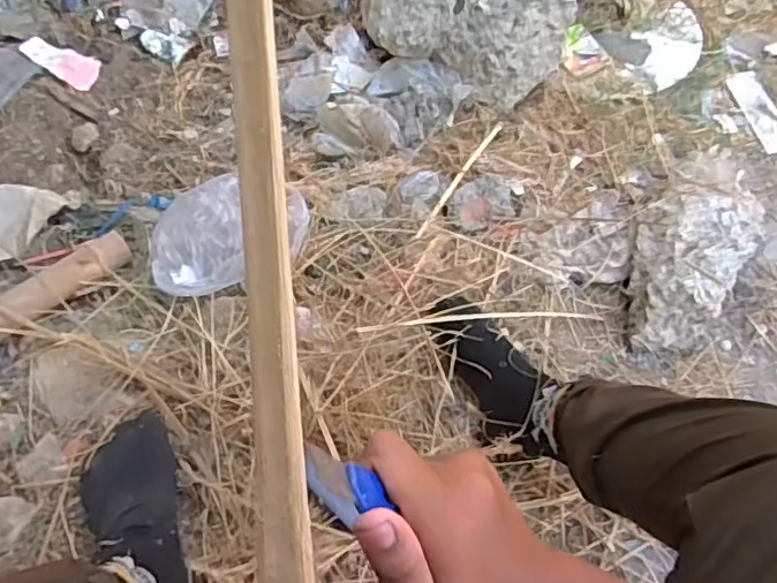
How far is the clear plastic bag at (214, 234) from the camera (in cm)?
87.3
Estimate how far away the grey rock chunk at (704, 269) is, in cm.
94.3
